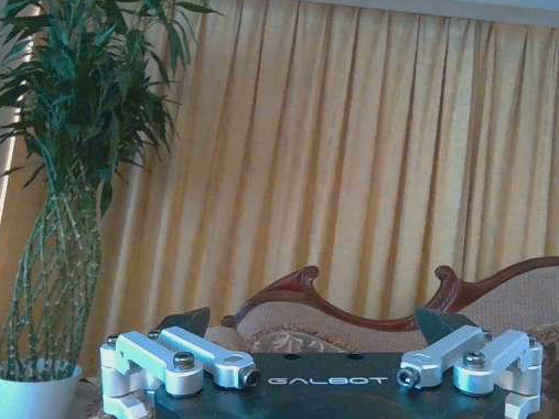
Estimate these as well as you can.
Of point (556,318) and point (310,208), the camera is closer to point (556,318).
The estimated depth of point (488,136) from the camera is 2.33 metres.
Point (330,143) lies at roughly 2.38 metres from the camera.
